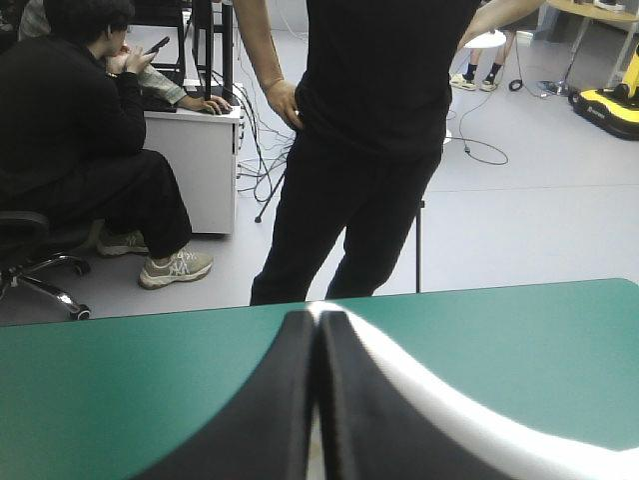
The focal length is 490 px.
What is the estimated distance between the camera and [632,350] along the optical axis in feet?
2.656

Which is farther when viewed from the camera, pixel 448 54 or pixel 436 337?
pixel 448 54

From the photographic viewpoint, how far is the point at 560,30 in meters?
5.728

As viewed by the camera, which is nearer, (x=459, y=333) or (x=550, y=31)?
(x=459, y=333)

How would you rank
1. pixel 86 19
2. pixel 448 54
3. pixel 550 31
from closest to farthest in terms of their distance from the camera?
pixel 448 54, pixel 86 19, pixel 550 31

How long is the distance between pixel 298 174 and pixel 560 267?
1616mm

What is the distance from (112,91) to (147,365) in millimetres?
1024

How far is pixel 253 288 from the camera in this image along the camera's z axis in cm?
158.2

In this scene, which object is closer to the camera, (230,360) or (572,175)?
(230,360)

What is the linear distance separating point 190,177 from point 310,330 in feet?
6.641

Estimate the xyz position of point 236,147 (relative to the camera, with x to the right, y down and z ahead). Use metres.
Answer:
(-0.329, -0.282, 2.051)

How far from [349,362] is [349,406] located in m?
0.014

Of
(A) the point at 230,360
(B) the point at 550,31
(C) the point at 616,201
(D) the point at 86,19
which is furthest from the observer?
(B) the point at 550,31

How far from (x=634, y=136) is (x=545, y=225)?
1720 millimetres

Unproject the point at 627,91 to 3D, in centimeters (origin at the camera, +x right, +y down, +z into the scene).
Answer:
(249.3, -99.0, 398.7)

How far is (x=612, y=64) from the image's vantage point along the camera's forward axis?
515.2 centimetres

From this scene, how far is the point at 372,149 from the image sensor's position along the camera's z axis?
3.699 ft

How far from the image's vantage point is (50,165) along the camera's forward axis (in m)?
1.439

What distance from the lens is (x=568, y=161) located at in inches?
129.55

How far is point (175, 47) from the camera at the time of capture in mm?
2285

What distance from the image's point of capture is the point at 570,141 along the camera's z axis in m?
3.598

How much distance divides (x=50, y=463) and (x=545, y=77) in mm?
5243

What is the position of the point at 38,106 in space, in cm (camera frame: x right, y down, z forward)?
(-74.1, -29.2, 133.6)
